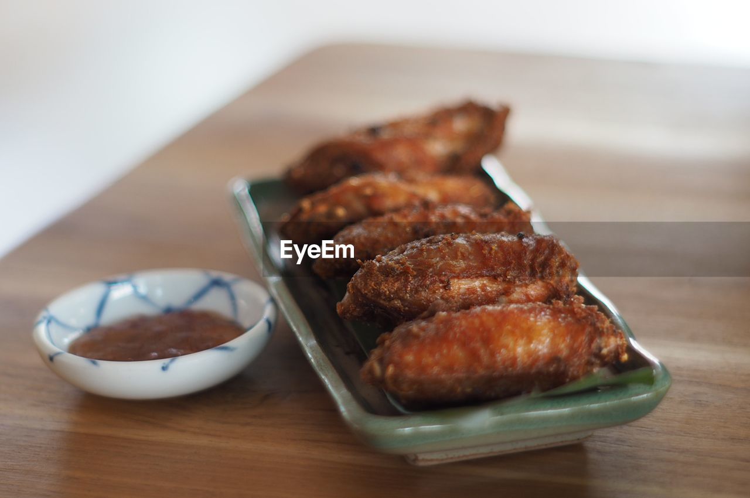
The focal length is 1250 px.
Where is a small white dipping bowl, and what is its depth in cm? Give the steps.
Location: (155, 302)
Endpoints: (36, 343), (275, 318)
Span in pixels = sqrt((275 - 36)^2 + (343 - 318)^2) = 240 px
Physical span: about 9.3 cm
Distance = focal length * physical span / span in pixels = 1250 * 9.3 / 240 = 48.4 cm
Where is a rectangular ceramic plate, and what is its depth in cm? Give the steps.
Location: (443, 423)
Endpoints: (248, 249), (632, 420)
Span in pixels = sqrt((632 - 248)^2 + (420 - 249)^2) = 420 px
Physical span: about 14.1 cm
Distance = focal length * physical span / span in pixels = 1250 * 14.1 / 420 = 42.0 cm
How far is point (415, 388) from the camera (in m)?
0.402
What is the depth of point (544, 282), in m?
0.438
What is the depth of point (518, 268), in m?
0.439
